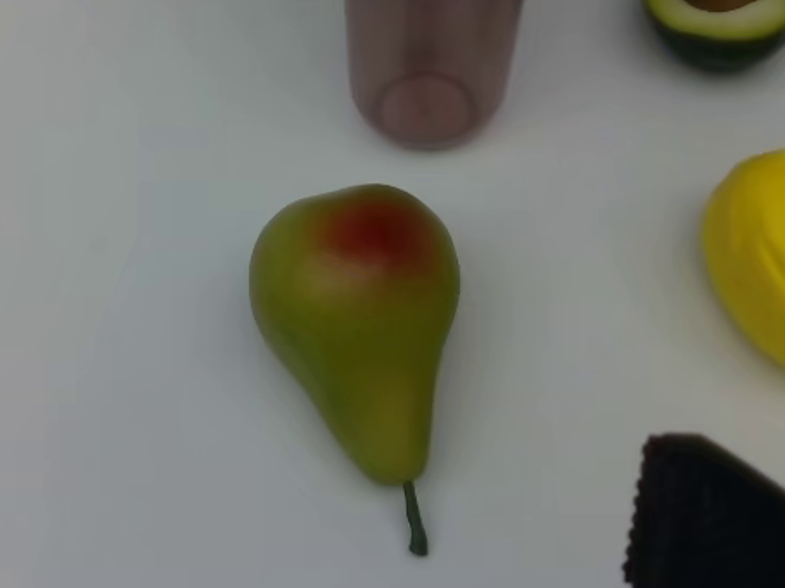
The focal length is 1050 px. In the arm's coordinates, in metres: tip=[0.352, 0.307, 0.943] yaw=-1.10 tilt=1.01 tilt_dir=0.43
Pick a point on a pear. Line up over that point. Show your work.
Pear: at (360, 322)
Going straight down, the gripper lands: below the picture
Error right in the picture ≈ 0.036 m
Error up in the picture ≈ 0.115 m
Picture right, in the arm's axes = (cos(yaw), sin(yaw)) = (cos(-1.10), sin(-1.10)) = (0.454, -0.891)
Picture up, in the arm's axes = (-sin(yaw), cos(yaw)) = (0.891, 0.454)
Move = error right × picture right + error up × picture up = 0.036 × (0.454, -0.891) + 0.115 × (0.891, 0.454) = (0.119, 0.020) m
New position = tip + move = (0.352, 0.307) + (0.119, 0.020) = (0.471, 0.327) m
Distance to move = √(0.119² + 0.020²) = 0.121 m
Lined up before the move (within 0.02 m)? 0.121 ≥ 0.02, so no
